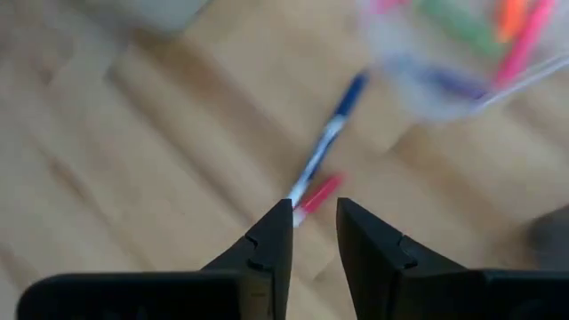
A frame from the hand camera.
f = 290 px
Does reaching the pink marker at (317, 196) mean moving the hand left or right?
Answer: Right.
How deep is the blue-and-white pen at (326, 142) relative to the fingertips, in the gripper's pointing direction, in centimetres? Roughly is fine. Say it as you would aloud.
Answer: Fourteen centimetres.
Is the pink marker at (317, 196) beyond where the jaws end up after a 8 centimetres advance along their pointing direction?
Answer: Yep.
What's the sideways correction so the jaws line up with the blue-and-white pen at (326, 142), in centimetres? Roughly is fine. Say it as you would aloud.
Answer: Right by two centimetres.
